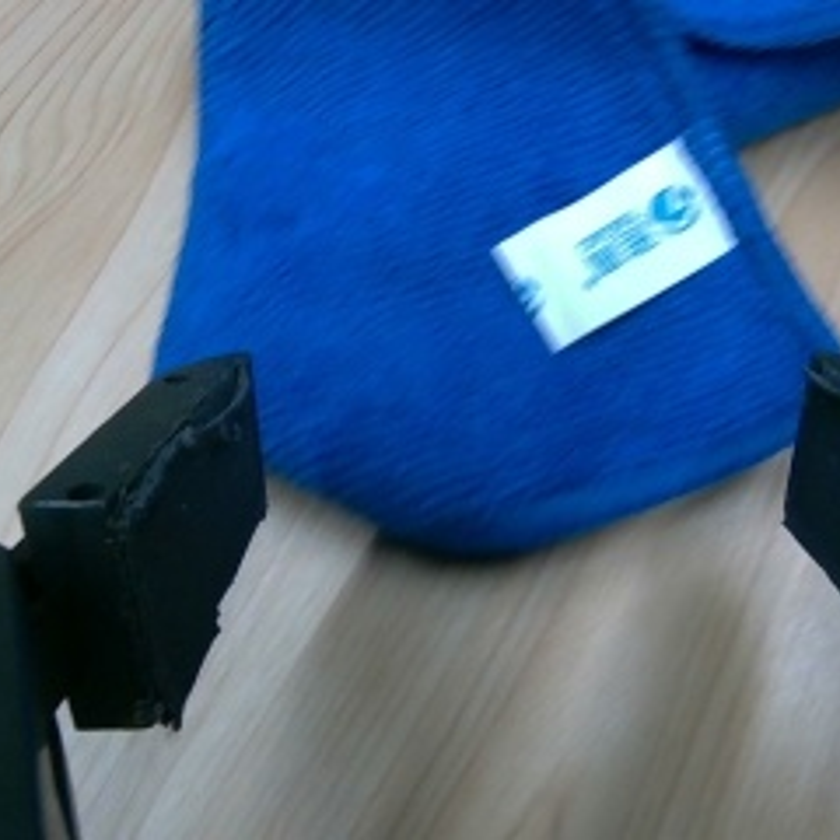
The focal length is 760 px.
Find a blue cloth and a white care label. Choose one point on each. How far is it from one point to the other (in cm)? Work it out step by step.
Blue cloth: pixel (418, 120), depth ~ 14.0 cm
White care label: pixel (603, 253), depth ~ 12.6 cm
Difference in the image plane ~ 4.2 cm
Depth difference = 14.0 - 12.6 = 1.4 cm
Total distance = sqrt(difference in the image plane**2 + depth difference**2) = sqrt(4.2**2 + 1.4**2) = 4.4 cm
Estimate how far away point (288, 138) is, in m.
0.144
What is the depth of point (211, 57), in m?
0.154
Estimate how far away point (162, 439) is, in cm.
7.5
